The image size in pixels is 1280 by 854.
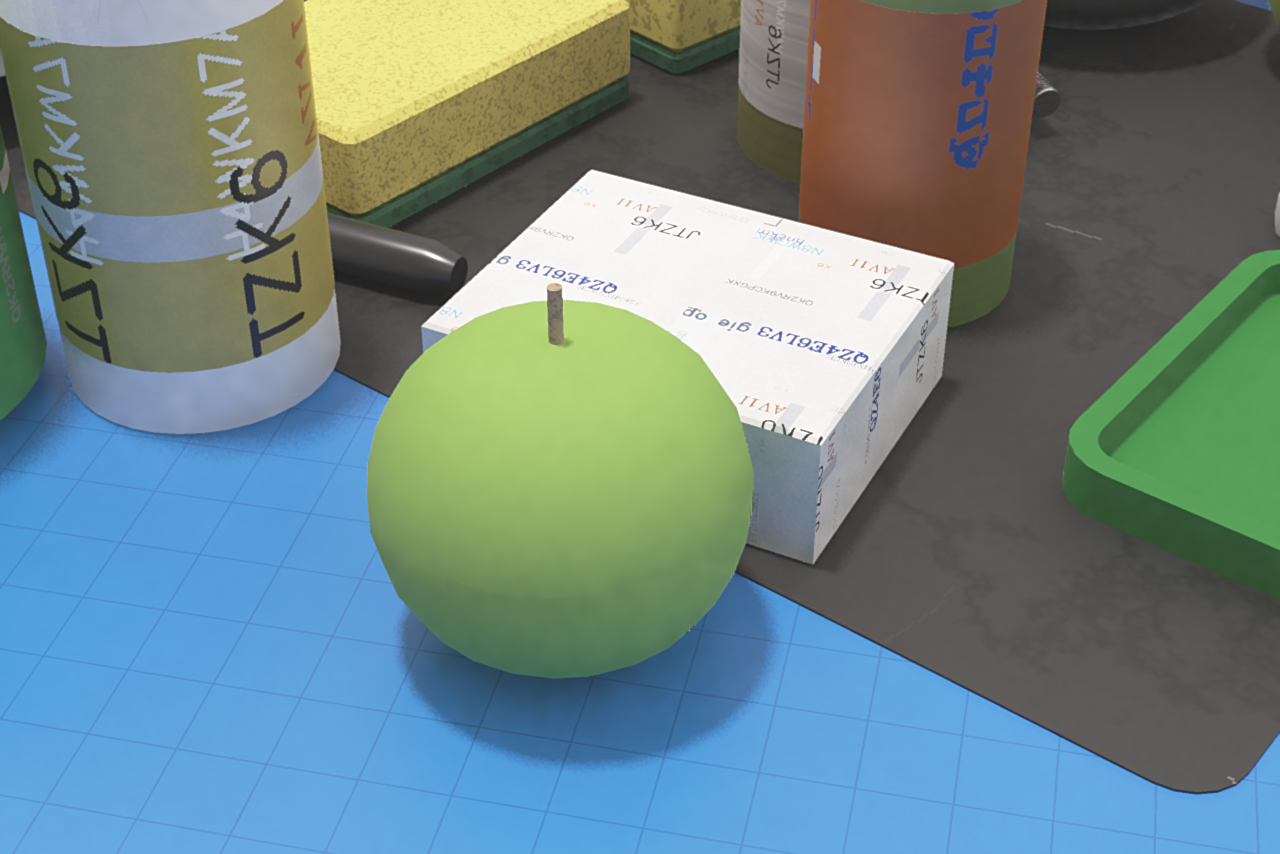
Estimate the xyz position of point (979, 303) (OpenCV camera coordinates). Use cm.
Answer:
(7.3, -2.7, 43.0)

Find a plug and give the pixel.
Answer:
(394, 257)

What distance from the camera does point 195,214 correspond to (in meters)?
0.370

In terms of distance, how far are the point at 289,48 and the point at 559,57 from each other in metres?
0.126

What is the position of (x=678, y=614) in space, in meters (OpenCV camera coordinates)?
(0.006, 0.030, 0.320)

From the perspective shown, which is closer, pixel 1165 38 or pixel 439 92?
pixel 439 92

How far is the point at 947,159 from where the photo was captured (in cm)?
40.4

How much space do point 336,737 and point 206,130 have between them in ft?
0.372

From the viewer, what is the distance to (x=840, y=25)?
39.7 centimetres

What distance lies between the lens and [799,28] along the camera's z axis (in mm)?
457

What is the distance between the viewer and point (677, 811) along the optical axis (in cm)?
31.9

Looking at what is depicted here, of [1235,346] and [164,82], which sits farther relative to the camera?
[1235,346]

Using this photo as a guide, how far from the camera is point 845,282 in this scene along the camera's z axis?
1.281 feet

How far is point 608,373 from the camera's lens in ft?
1.029

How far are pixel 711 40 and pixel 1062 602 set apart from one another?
0.739 ft

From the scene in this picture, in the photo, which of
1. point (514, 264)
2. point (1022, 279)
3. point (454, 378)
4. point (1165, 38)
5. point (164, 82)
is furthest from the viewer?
point (1165, 38)

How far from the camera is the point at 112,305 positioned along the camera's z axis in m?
0.383
